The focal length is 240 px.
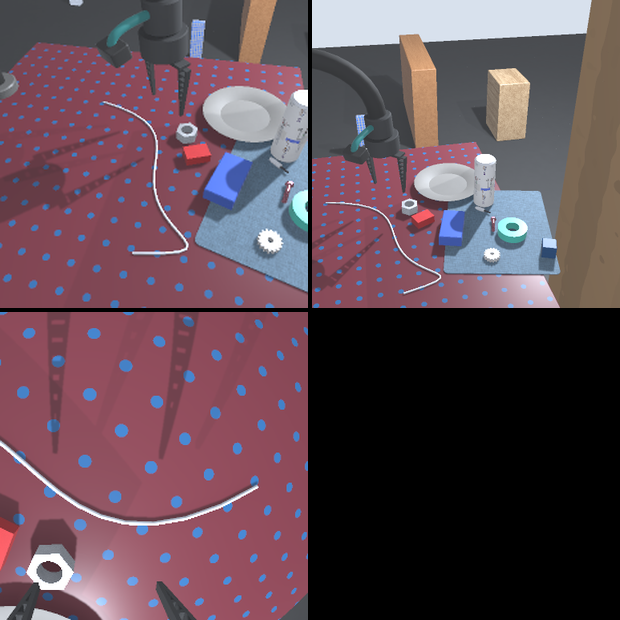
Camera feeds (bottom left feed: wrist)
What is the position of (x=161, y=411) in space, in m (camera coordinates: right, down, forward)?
(0.008, -0.048, 0.210)

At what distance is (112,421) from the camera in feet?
0.656

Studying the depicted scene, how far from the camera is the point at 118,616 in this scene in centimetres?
22.6

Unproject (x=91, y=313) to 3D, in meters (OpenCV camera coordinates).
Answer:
(-0.044, -0.141, 0.185)

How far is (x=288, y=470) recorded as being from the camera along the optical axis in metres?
0.256

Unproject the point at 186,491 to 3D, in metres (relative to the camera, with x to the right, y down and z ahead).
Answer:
(0.031, 0.023, 0.225)

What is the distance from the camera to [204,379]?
8.55 inches

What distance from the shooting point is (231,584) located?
0.257m

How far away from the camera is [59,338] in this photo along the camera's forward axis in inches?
7.10

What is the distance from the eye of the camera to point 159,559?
22.7 cm

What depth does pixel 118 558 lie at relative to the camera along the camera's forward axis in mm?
216

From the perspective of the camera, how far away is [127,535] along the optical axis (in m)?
0.215
